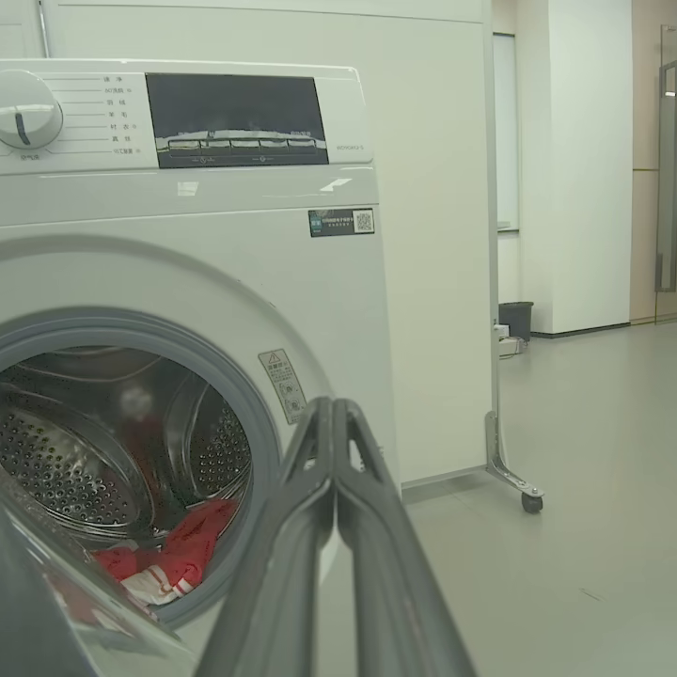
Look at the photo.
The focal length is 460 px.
Counting items across the picture from one side, which side, left or right, should you count from for the white dial to be counted before the dark display? -> Left
If this photo were flipped left-to-right, would the dark display appear to the left or right of the white dial? -> Left
